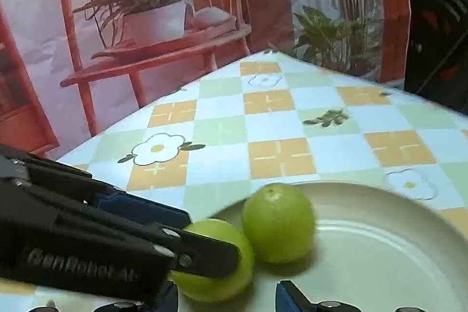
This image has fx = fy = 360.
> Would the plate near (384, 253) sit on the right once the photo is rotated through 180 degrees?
No
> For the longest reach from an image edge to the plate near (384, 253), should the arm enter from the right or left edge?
Left
